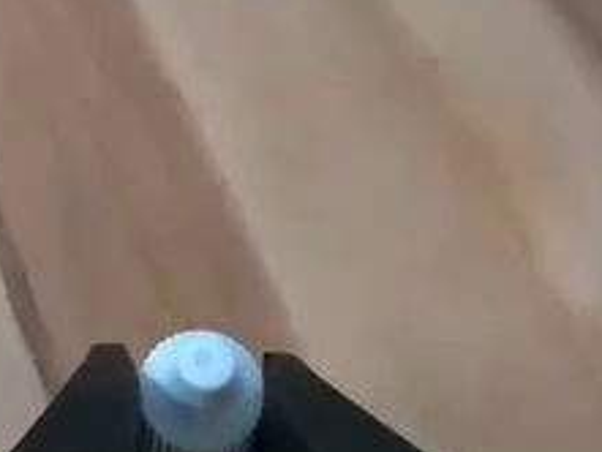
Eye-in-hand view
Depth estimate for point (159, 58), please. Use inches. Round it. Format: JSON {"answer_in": 7}
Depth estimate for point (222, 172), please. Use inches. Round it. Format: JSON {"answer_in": 6}
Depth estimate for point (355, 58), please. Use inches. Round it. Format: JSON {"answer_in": 7}
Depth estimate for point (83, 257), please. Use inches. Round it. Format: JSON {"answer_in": 6}
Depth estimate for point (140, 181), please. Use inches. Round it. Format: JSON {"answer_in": 6}
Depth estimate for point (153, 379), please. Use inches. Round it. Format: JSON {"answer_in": 4}
